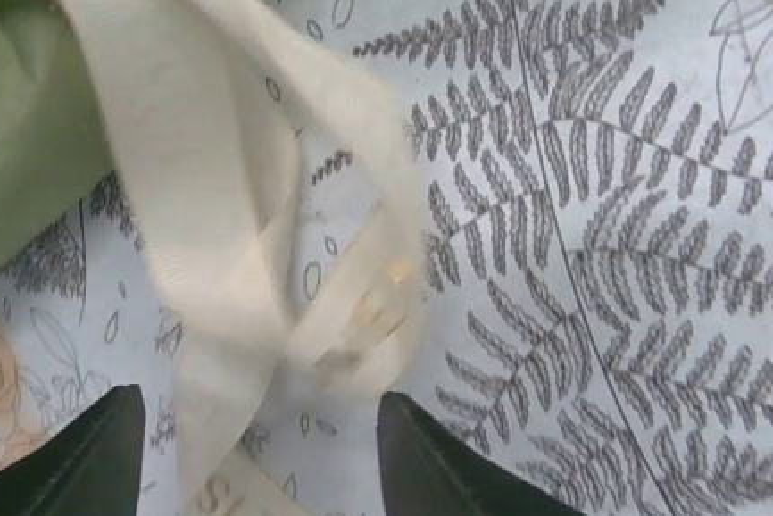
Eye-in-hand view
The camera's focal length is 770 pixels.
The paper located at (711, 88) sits 9.8 cm from the gripper's fingertips.
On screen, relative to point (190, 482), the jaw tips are higher.
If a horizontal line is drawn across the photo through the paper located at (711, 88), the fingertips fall below it.
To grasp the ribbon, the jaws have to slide left.
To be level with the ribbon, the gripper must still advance 3.4 cm.
